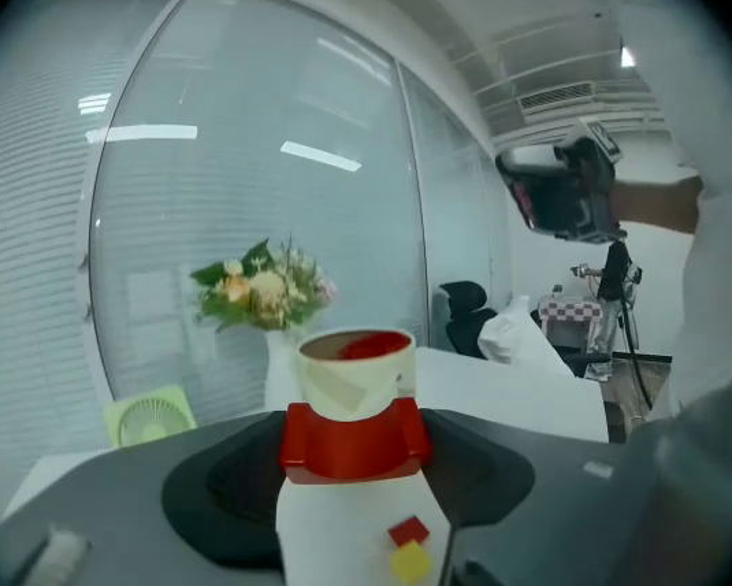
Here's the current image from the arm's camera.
Estimate the camera's range to pixel (390,208). I need it in centimeters.
78.1 cm.
Estimate the camera's range to pixel (256,375). I need it in centimeters.
44.0 cm.
Tell me the distance from the camera to pixel (530,297). I need it in centimeters.
223.5 cm.
Depth to the flowers at (260,286), please. I need it in centimeters.
28.8 cm.
I want to know how far pixel (454,206) is from the camera. I need it in centimeters.
116.9 cm.
Say how far pixel (482,264) is from the flowers at (260,286). I need it in centimeters.
160.3 cm.
